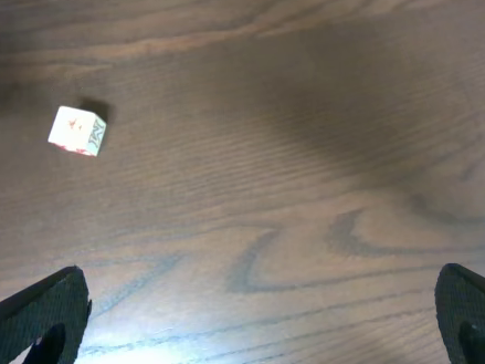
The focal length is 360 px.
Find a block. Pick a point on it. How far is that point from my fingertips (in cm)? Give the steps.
Where the fingertips would meet: pixel (255, 295), depth: about 9.5 cm
Block: pixel (76, 135), depth: about 28.3 cm
Forward = object depth - fingertip depth = 28.3 - 9.5 = 18.8 cm
Right of the fingertips: about -14.2 cm
Down from the fingertips: about -5.7 cm
Total distance = sqrt(forward^2 + right^2 + down^2) = sqrt(18.8^2 + (-14.2)^2 + (-5.7)^2) = 24.2 cm
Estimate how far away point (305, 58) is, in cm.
34.3
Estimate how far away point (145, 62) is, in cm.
33.0
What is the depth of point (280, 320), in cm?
29.4
